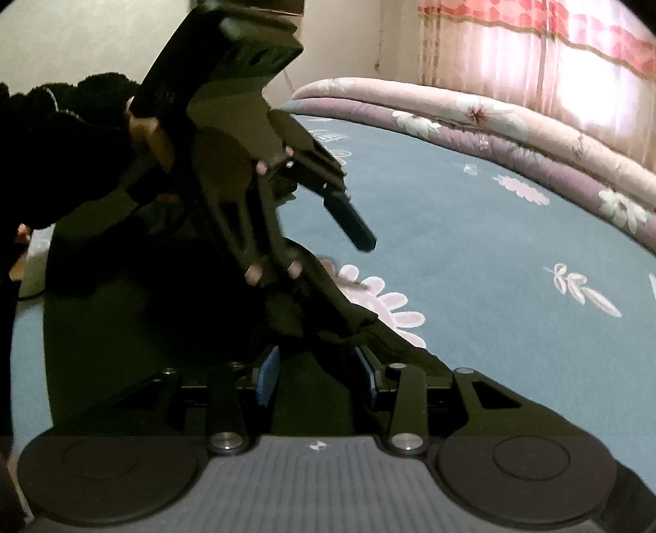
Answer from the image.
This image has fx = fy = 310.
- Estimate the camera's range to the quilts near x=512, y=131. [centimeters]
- 67.1 cm.
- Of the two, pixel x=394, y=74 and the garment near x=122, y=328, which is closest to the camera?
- The garment near x=122, y=328.
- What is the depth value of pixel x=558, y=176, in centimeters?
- 60.0 cm.
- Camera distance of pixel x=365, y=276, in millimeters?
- 266 mm.
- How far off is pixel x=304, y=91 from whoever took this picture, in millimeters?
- 1244 mm.
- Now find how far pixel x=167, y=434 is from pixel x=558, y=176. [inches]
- 36.3 in.
